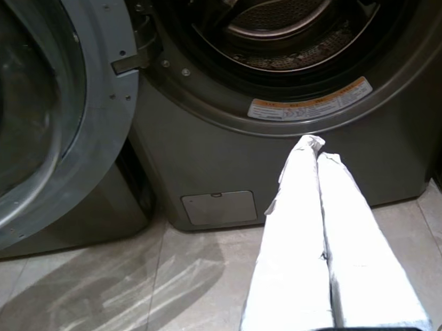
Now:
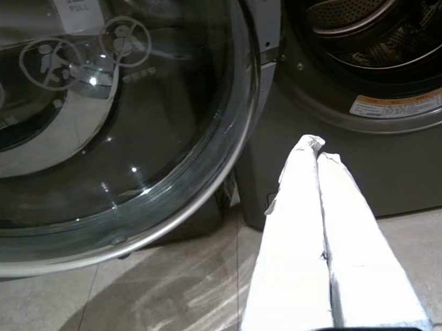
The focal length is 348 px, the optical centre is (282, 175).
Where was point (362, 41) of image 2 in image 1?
[298, 43]
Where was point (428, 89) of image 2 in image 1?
[326, 92]
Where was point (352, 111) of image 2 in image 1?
[250, 114]
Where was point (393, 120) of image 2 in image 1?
[294, 123]
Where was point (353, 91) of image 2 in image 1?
[247, 95]
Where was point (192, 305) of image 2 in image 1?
[107, 305]
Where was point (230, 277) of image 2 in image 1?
[148, 278]
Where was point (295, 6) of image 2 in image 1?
[166, 13]
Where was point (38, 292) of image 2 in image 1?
out of view
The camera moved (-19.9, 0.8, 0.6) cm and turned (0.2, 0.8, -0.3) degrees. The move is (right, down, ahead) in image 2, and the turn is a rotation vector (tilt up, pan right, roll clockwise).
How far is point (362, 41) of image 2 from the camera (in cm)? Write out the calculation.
Same point in image 1: (298, 43)
Lens distortion: small
Corrected for the turn = (298, 43) rotated by (-0.2, -0.8, 0.3) degrees = (294, 45)
Shift in x = 294 − 362 = -68 px
Pixels from centre = 294 − 282 = 12 px
Depth = (focal length × move right − pixels from centre × move ahead) ÷ shift = (348 × (-19.9) − 12 × 0.6) ÷ (-68) = (-6925.2 − 7.2) ÷ (-68) = -6932.4 ÷ (-68) = 101.9 cm
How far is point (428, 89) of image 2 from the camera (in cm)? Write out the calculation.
Same point in image 1: (326, 92)
Lens distortion: small
Corrected for the turn = (326, 92) rotated by (-0.2, -0.8, 0.3) degrees = (321, 94)
Shift in x = 321 − 428 = -107 px
Pixels from centre = 321 − 282 = 39 px
Depth = (focal length × move right − pixels from centre × move ahead) ÷ shift = (348 × (-19.9) − 39 × 0.6) ÷ (-107) = (-6925.2 − 23.4) ÷ (-107) = -6948.6 ÷ (-107) = 64.9 cm
